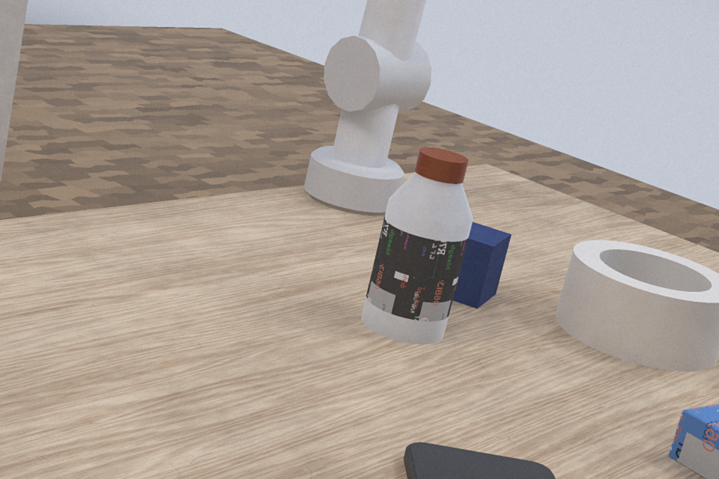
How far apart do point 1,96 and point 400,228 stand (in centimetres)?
315.4

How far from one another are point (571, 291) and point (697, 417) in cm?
19.2

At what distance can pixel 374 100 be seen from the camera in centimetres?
105.8

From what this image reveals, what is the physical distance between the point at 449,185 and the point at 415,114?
5261 millimetres

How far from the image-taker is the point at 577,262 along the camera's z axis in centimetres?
92.6

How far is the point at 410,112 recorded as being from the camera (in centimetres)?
608.7

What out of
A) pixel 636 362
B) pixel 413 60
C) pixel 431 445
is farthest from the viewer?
pixel 413 60

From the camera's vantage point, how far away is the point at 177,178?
4.338m

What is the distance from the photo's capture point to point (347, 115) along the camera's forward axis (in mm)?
1086

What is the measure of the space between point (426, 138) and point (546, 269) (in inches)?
182.50

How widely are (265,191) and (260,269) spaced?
185 millimetres

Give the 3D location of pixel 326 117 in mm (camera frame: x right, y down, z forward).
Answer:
(-129, -484, 5625)

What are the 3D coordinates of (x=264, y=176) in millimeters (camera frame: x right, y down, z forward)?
(-307, -205, 4584)

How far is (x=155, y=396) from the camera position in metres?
0.699

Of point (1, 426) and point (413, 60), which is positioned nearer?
point (1, 426)

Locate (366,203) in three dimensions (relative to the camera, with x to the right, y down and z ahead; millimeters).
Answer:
(5, -28, 1084)

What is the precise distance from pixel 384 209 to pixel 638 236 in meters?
0.251

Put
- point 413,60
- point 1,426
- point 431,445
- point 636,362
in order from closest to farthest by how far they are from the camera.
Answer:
point 1,426 → point 431,445 → point 636,362 → point 413,60

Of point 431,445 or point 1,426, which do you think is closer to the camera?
point 1,426

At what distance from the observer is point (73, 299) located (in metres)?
0.797

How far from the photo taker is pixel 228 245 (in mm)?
948

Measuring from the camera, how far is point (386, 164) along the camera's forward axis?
111.3cm

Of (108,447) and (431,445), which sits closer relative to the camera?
(108,447)
